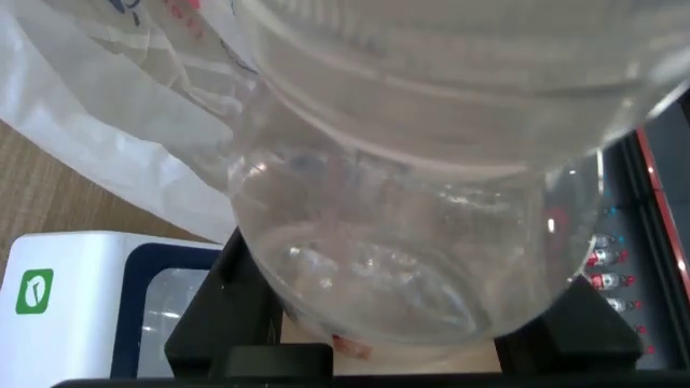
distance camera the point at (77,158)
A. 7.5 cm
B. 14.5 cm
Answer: B
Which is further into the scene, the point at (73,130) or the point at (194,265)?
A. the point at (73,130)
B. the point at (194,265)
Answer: B
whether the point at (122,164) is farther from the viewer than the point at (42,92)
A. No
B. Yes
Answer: B
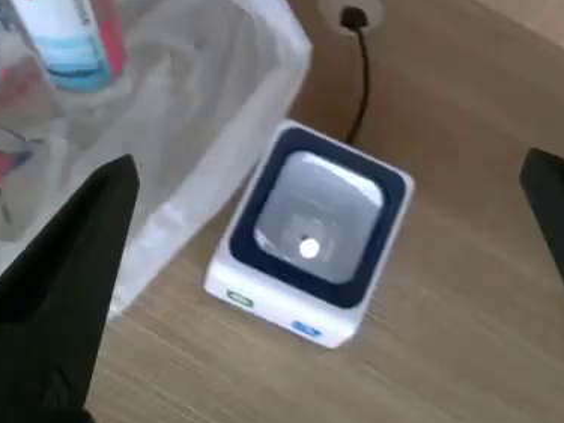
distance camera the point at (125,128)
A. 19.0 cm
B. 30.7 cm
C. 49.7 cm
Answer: B
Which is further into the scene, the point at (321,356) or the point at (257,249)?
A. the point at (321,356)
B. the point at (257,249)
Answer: A
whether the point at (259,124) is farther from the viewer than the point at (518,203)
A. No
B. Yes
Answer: A
